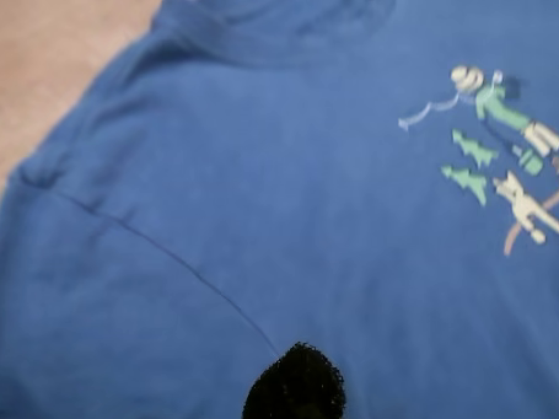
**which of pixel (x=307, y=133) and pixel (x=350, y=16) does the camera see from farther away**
pixel (x=350, y=16)

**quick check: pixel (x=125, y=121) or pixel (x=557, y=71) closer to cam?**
pixel (x=125, y=121)

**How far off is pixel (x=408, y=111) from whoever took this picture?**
10.1 inches

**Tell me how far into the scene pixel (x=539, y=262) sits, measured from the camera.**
9.1 inches

